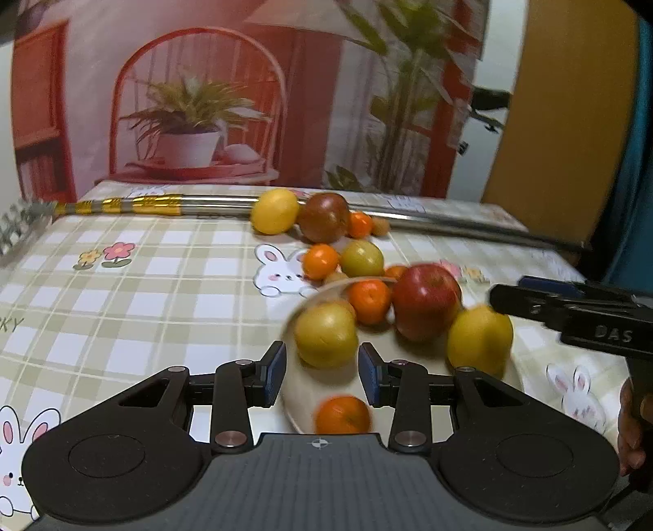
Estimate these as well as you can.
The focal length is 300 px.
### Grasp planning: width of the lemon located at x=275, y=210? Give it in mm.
52 mm.

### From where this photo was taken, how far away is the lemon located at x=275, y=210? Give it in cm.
34.4 cm.

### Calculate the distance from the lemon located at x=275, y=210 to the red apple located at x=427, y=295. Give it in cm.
20.4 cm.

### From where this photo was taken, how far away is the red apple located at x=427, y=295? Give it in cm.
21.9 cm.

